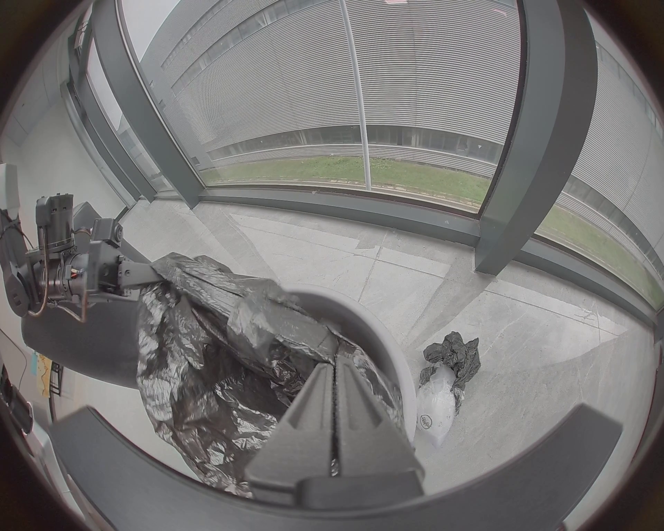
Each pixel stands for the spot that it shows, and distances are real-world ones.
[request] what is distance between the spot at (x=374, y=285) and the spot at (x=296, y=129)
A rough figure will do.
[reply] About 0.47 metres apart.
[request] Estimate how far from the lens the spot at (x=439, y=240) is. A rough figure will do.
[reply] Depth: 0.43 metres.
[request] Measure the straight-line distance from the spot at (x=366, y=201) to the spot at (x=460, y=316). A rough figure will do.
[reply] Best guess: 0.39 metres.
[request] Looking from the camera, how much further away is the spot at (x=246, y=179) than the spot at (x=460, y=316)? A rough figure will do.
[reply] That's about 0.36 metres.
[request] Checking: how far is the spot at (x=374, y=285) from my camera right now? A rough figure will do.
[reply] 0.41 metres, roughly.
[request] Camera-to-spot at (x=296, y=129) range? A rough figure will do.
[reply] 0.42 metres or so.
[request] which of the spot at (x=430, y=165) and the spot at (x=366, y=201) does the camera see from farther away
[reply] It's the spot at (x=366, y=201).
